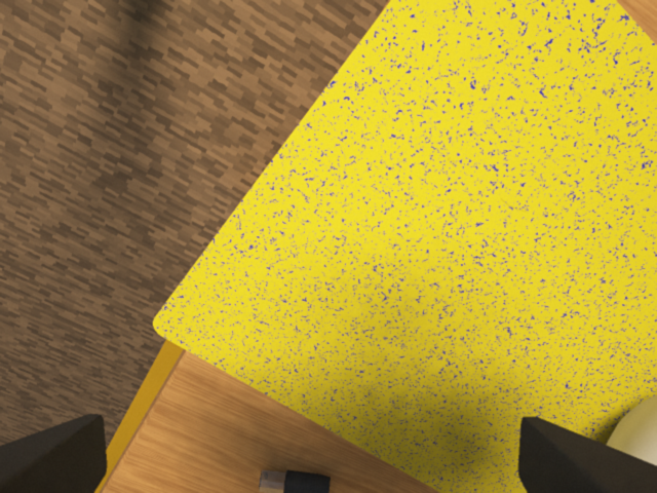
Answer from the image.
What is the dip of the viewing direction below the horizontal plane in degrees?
58 deg

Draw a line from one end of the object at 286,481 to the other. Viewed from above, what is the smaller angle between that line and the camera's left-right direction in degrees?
6 deg

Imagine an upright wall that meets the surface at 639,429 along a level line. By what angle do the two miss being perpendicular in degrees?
57 deg

